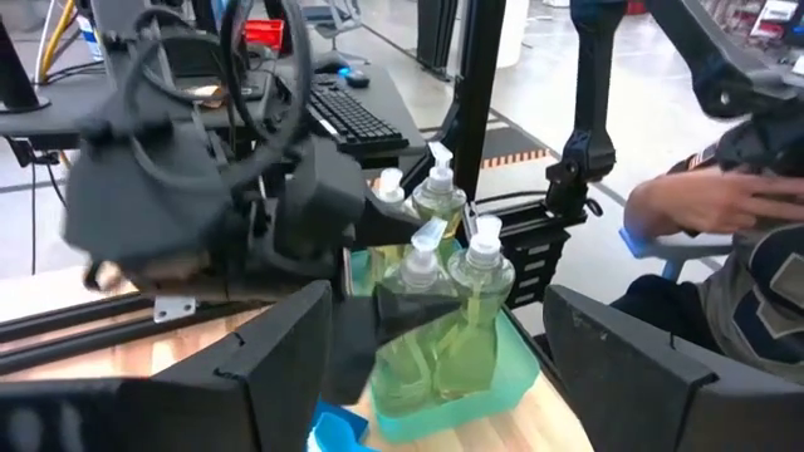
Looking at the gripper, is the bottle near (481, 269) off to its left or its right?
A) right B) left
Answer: A
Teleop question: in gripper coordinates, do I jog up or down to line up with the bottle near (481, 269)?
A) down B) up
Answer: A
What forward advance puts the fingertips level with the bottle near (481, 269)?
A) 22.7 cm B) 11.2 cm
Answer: A
